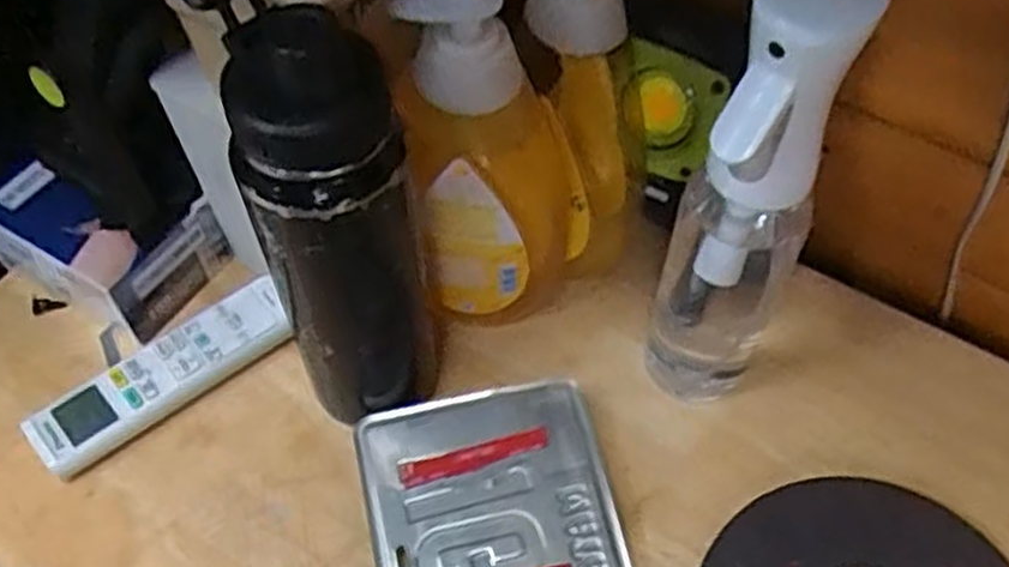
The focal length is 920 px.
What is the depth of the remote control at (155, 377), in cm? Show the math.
Edges: (36, 456), (281, 304)
Physical size across the view ≈ 17.9 cm
Apparent size = √((281 - 36)² + (456 - 304)²) = 288 px
Distance from the camera = focal length · physical size / apparent size = 920 · 17.9 / 288 = 57.2 cm
